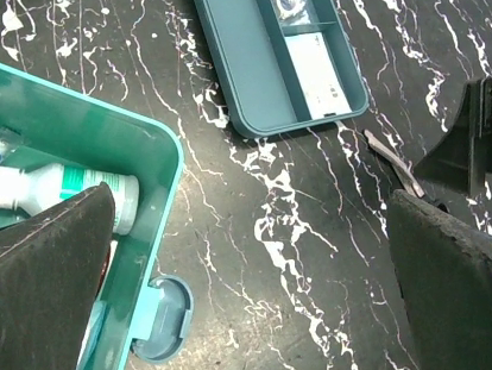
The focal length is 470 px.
How far do the fingertips need to slide left or right to match up with the dark teal tray at pixel (x=244, y=32) in cm? Answer: Left by 1.0 centimeters.
How far do I need to slide sideways to line up with the white bottle at pixel (x=36, y=190) in cm? Answer: Left by 14.9 centimeters.
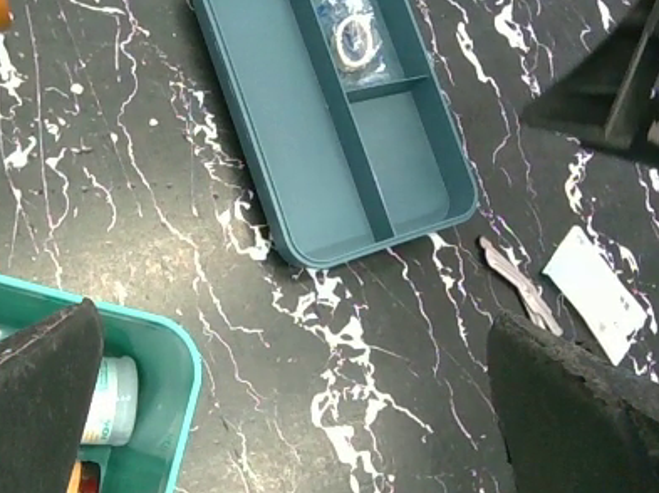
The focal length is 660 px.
How far do the fingertips need to slide left or right to match up with the darker teal divided tray at pixel (x=361, y=171) in cm? Answer: Right by 4.3 centimeters.
How far do I need to slide sideways to line up with the white bottle at pixel (x=111, y=420) in cm? Answer: Left by 9.0 centimeters.
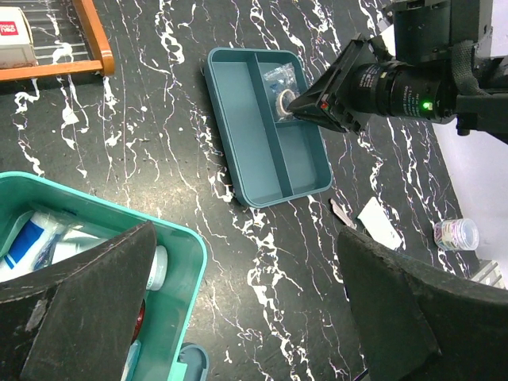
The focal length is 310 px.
How far do the fingertips need to slide left or right to match up with the darker teal divided tray at pixel (x=278, y=160) in cm? Answer: Right by 4.2 centimeters.
